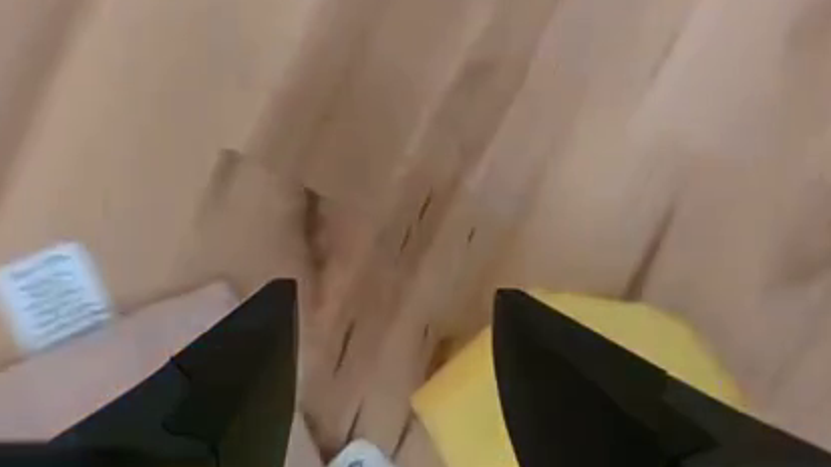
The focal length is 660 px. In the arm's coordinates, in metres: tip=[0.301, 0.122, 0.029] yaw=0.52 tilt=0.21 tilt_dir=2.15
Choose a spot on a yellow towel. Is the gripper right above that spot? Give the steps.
Yellow towel: at (473, 421)
Going straight down, the gripper lands at: (386, 244)
Error right in the image: about 0.023 m
Error up in the image: about -0.045 m
Image right, in the arm's axes = (cos(yaw), sin(yaw)) = (cos(0.52), sin(0.52)) = (0.868, 0.497)
Image up, in the arm's axes = (-sin(yaw), cos(yaw)) = (-0.497, 0.868)
Move = error right * image right + error up * image up = 0.023 * (0.868, 0.497) + (-0.045) * (-0.497, 0.868) = (0.042, -0.028) m
New position = tip + move = (0.301, 0.122) + (0.042, -0.028) = (0.343, 0.094) m
Length of the move = sqrt(0.042^2 + (-0.028)^2) = 0.050 m
Lined up (within 0.02 m)? 0.050 >= 0.02, so no
